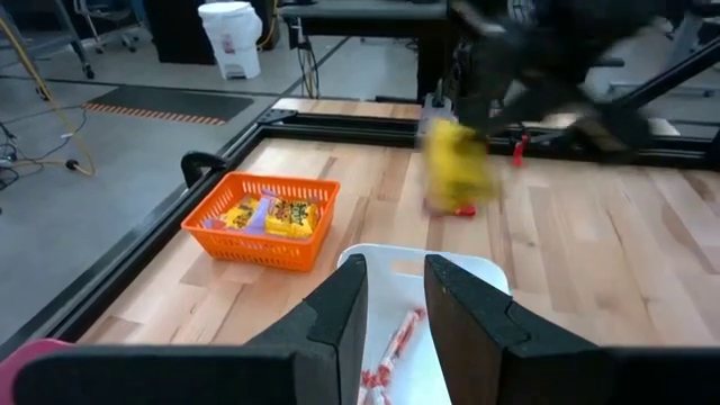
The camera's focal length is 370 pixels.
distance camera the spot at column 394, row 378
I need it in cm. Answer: about 30.3 centimeters
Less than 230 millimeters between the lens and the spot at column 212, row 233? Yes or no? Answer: no
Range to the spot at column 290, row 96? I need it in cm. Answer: about 301.6 centimeters
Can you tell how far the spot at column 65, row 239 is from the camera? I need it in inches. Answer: about 69.2 inches
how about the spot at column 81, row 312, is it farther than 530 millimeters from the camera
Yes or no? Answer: no
